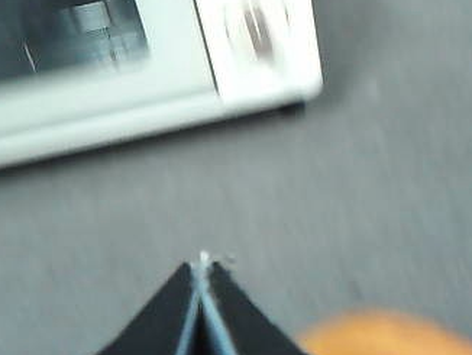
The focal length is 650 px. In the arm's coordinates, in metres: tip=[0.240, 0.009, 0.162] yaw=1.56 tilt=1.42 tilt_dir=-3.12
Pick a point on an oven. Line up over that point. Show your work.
Oven: at (19, 9)
Where the gripper would land: below the image
Error right in the image ~ -0.105 m
Error up in the image ~ 0.254 m
Image right, in the arm's axes = (cos(yaw), sin(yaw)) = (cos(1.56), sin(1.56)) = (0.011, 1.000)
Image up, in the arm's axes = (-sin(yaw), cos(yaw)) = (-1.000, 0.011)
Move = error right * image right + error up * image up = -0.105 * (0.011, 1.000) + 0.254 * (-1.000, 0.011) = (-0.255, -0.102) m
Target = tip + move = (0.240, 0.009) + (-0.255, -0.102) = (-0.015, -0.093) m
Length of the move = sqrt((-0.255)**2 + (-0.102)**2) = 0.275 m
Lined up to begin with (within 0.02 m)? 0.275 >= 0.02, so no
